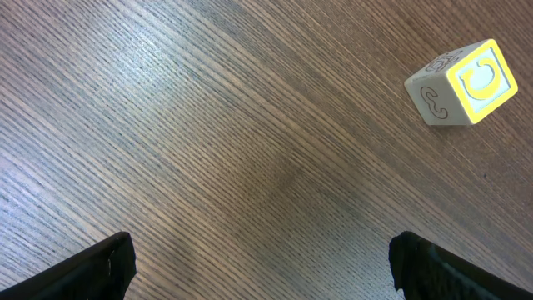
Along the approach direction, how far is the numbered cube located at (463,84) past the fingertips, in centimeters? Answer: The numbered cube located at (463,84) is 5.7 cm ahead.
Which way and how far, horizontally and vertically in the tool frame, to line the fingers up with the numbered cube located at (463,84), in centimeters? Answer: The sideways and vertical offset from the gripper's axis to the numbered cube located at (463,84) is 9.3 cm to the right and 4.4 cm up.
